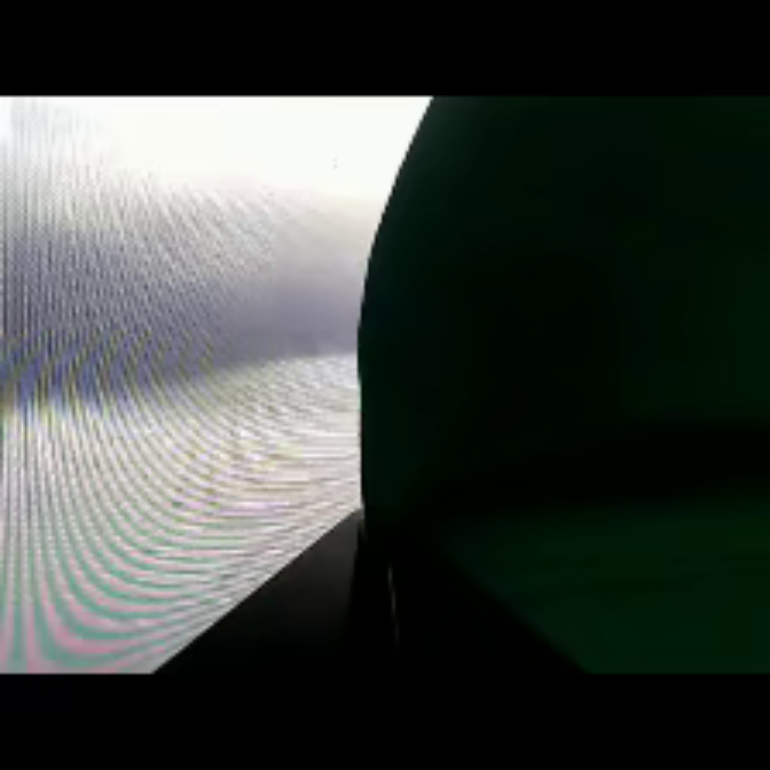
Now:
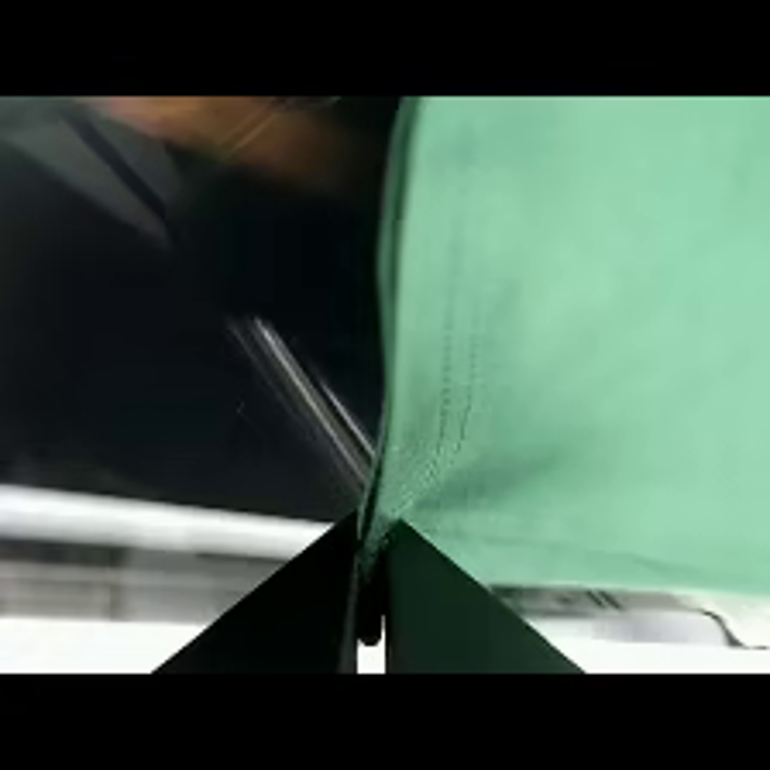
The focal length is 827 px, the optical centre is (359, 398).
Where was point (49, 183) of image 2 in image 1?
out of view
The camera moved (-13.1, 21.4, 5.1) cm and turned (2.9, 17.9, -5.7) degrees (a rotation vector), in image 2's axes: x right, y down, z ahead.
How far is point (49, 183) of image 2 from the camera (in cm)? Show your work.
Match in image 1: out of view, so can't triangulate
Depth by eye ≈ 17.6 cm
